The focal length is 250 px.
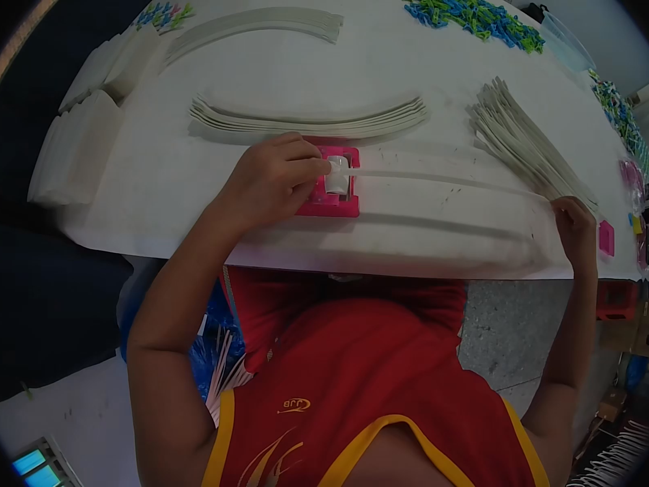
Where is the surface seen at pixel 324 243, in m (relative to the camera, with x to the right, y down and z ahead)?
(0.000, 0.000, 0.356)

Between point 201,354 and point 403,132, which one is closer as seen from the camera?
point 403,132

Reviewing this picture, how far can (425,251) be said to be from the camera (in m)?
0.357

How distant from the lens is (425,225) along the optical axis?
0.358 meters

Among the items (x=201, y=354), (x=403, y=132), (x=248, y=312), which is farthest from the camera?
(x=201, y=354)

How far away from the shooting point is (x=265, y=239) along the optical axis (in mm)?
352

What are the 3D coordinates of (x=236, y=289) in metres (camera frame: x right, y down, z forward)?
(-0.178, 0.092, 0.475)

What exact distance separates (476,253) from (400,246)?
141mm

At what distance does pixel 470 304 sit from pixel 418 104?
1.038 metres

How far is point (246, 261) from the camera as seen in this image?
369 mm

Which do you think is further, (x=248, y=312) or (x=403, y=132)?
(x=248, y=312)

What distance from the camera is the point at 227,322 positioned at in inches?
24.84

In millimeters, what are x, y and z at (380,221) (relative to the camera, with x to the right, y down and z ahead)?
(81, -32, 355)

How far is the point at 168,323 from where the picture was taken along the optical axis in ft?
0.792

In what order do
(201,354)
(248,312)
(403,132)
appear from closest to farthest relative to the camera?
1. (403,132)
2. (248,312)
3. (201,354)

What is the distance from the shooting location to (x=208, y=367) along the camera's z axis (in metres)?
0.819

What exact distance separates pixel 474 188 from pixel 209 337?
0.971m

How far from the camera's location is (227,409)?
200 mm

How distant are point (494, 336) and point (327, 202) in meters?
1.252

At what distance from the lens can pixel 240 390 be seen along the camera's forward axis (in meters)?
0.235

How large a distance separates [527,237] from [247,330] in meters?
0.588

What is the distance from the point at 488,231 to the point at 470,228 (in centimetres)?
4.0
